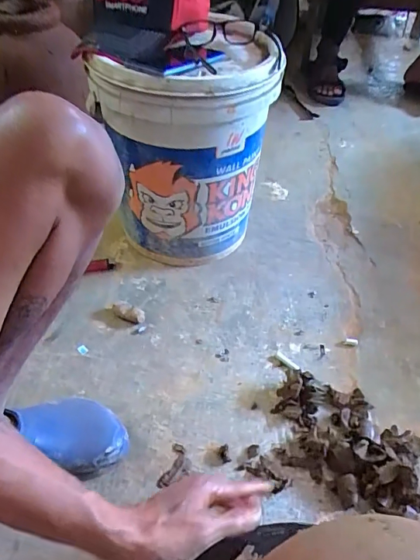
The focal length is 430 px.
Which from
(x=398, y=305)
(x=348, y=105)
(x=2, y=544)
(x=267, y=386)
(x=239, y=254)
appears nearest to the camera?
(x=2, y=544)

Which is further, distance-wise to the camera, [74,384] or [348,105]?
[348,105]

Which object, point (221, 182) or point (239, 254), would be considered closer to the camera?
point (221, 182)

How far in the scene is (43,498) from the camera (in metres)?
0.37

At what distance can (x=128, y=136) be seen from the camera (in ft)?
2.23

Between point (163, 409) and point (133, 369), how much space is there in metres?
0.09

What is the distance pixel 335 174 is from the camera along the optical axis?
107.4cm

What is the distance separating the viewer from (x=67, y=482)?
387 millimetres

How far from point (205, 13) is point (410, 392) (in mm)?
715

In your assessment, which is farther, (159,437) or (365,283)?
(365,283)

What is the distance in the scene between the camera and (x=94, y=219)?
41.7cm

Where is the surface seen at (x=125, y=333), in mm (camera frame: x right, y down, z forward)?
(-146, 94, 751)

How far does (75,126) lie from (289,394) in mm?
485

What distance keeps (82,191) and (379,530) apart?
337 mm

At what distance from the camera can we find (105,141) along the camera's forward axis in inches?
15.42

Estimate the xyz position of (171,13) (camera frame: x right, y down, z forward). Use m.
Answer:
(-0.066, -0.459, 0.745)

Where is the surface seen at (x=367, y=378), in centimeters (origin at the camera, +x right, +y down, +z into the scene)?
(25.7, 16.0, 70.4)

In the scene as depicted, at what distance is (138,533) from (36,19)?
37.82 inches

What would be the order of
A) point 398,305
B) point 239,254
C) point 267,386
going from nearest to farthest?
point 267,386 → point 398,305 → point 239,254

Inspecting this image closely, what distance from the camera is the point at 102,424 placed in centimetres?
58.0

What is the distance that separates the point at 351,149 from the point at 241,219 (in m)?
0.50

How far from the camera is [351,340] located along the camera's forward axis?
74.9cm

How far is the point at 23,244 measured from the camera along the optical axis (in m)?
0.38
